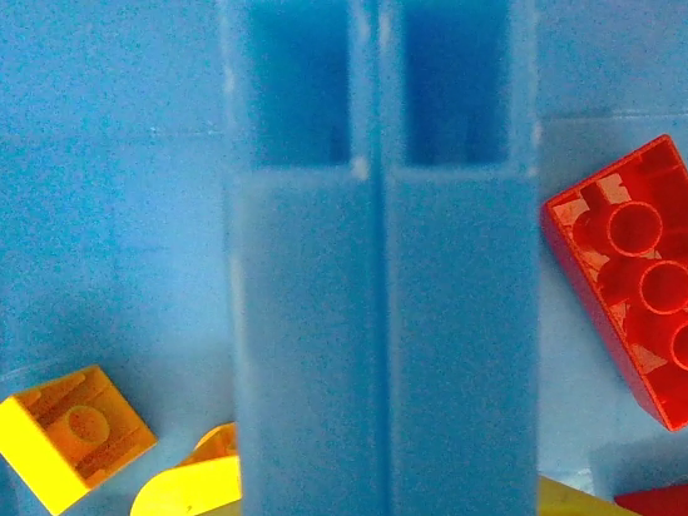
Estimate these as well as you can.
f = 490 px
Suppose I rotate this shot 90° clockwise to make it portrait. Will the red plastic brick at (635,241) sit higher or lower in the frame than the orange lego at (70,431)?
Lower.
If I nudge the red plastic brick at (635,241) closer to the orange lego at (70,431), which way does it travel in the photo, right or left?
Left.
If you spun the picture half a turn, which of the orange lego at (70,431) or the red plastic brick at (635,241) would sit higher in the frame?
The orange lego.
